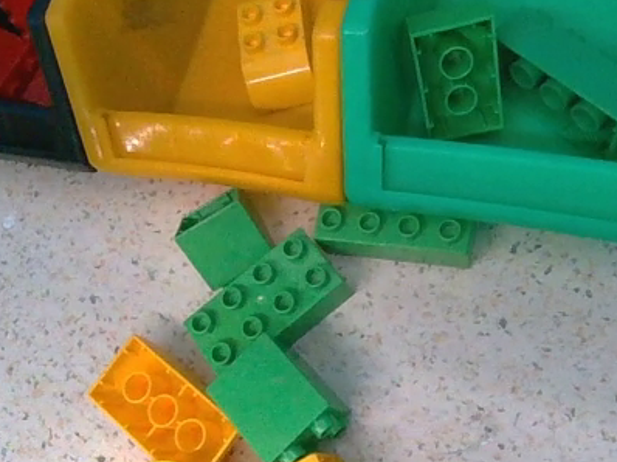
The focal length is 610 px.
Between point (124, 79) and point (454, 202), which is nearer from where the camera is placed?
point (454, 202)

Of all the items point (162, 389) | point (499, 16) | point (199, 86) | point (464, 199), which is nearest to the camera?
point (464, 199)

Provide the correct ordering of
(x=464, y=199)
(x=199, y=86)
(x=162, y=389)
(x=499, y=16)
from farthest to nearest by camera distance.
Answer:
1. (x=199, y=86)
2. (x=499, y=16)
3. (x=162, y=389)
4. (x=464, y=199)

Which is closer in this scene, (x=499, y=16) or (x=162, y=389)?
(x=162, y=389)

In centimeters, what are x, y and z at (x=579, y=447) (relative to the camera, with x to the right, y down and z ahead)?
(9.9, 7.9, 20.9)

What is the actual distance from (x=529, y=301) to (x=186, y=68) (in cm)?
20.5

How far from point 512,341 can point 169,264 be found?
0.521 ft

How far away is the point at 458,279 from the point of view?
0.245m

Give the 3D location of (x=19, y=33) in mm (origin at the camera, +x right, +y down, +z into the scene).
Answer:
(-150, -103, 339)

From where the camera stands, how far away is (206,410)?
236 mm

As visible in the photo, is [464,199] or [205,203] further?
[205,203]

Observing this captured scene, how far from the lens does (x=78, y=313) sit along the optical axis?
29.6 cm

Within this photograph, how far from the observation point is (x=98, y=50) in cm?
26.6

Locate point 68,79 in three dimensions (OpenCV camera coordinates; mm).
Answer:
(-98, -61, 263)

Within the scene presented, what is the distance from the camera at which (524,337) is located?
229 mm

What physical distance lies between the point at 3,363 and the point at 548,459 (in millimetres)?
250

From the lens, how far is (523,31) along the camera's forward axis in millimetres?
238

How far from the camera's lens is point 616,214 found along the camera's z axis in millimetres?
201

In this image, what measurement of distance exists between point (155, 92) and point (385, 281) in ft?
0.472

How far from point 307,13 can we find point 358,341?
16.2 cm

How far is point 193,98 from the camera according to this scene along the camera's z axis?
0.315 meters

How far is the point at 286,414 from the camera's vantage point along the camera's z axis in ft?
0.706

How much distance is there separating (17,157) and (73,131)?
0.146ft
